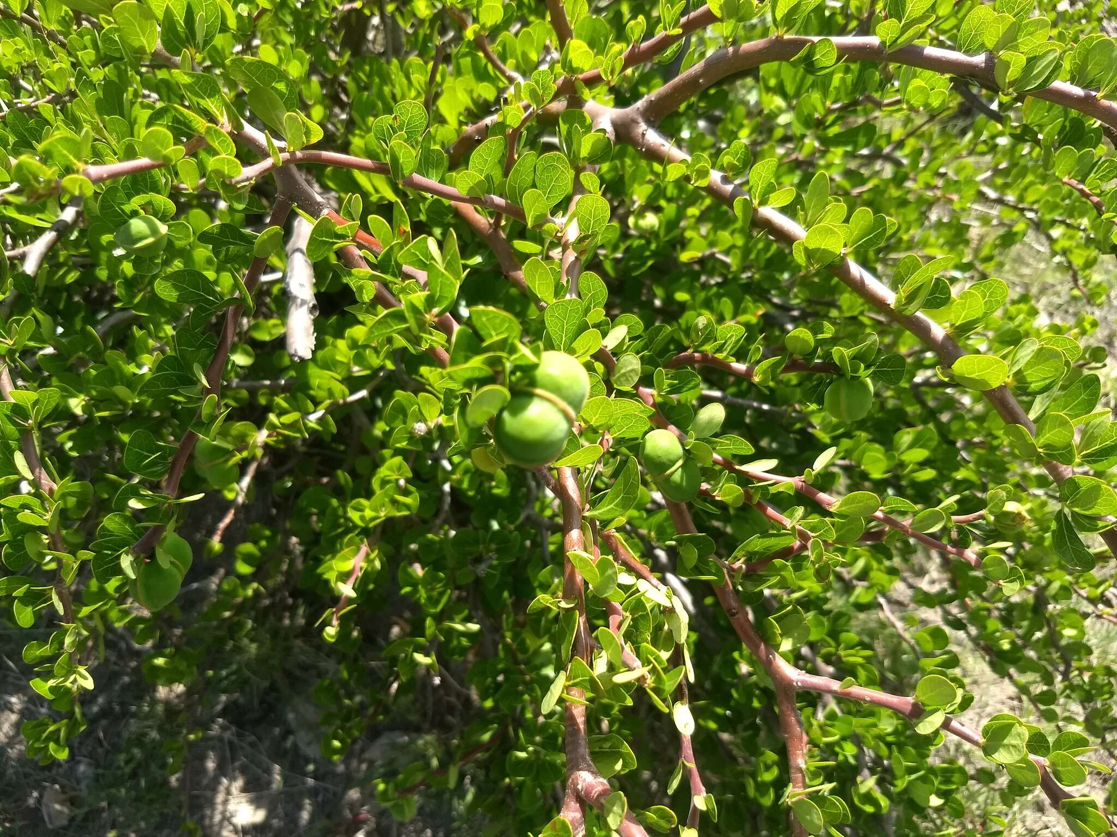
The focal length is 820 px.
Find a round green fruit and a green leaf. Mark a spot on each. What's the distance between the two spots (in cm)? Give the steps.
Round green fruit: pixel (530, 430), depth ≈ 24.5 cm
Green leaf: pixel (189, 289), depth ≈ 40.6 cm
Difference in the image plane ≈ 18.8 cm
Depth difference = 40.6 - 24.5 = 16.1 cm
Total distance = √(difference in the image plane² + depth difference²) = √(18.8² + 16.1²) = 24.8 cm
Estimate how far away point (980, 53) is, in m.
0.424
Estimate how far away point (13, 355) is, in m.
0.451
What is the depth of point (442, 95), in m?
0.603
